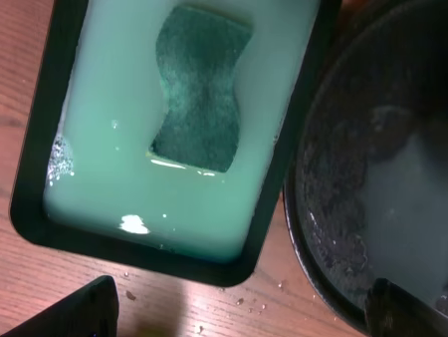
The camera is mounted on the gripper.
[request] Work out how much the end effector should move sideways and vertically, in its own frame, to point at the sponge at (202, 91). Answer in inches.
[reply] Move the gripper 1.2 in to the left and 1.0 in up.
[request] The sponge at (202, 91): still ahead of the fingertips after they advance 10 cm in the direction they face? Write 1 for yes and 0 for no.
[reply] 1
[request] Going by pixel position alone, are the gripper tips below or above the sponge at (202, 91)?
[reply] The gripper tips appear below the sponge at (202, 91) in the photo.
